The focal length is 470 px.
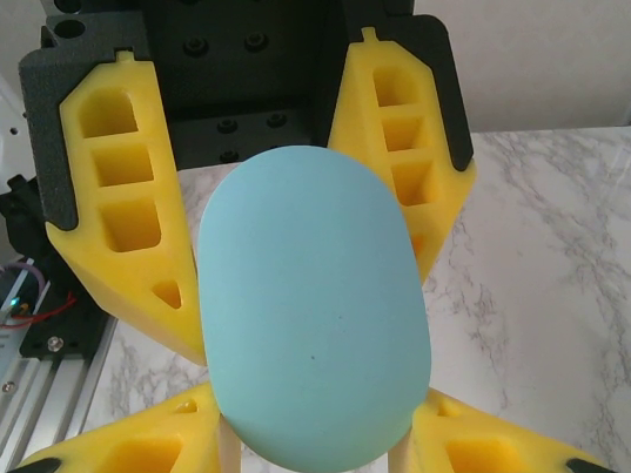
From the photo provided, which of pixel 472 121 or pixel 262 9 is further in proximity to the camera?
pixel 472 121

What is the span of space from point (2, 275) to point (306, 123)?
501mm

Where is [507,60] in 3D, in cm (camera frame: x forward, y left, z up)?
(66.8, -27.8, 25.6)

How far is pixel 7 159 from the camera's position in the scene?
1.199ft

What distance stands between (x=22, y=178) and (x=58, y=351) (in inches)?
6.42

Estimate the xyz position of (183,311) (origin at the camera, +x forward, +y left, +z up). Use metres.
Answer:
(0.089, 0.025, -0.015)

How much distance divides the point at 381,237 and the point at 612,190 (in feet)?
2.010

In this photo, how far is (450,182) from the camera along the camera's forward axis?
10.6cm

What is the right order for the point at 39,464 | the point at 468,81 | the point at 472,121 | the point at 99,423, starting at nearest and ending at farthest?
the point at 39,464
the point at 99,423
the point at 468,81
the point at 472,121

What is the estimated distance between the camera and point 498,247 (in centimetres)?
51.4

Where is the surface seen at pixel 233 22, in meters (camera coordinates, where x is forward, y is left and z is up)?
(0.121, 0.022, 0.056)

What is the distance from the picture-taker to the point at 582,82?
0.698 m

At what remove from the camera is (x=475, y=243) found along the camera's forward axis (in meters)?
0.518

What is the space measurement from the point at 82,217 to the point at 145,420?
40 mm

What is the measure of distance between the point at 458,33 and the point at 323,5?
592 mm

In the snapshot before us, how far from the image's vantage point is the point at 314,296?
79 millimetres

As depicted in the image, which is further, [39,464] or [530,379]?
[530,379]

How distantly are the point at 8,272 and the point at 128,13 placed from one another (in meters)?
0.512

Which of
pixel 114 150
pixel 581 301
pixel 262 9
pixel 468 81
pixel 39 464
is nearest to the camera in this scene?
pixel 39 464

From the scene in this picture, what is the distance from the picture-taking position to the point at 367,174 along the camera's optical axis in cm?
8.7

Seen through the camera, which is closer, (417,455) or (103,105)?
(417,455)

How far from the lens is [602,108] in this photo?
731 millimetres

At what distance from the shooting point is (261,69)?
13.5 cm
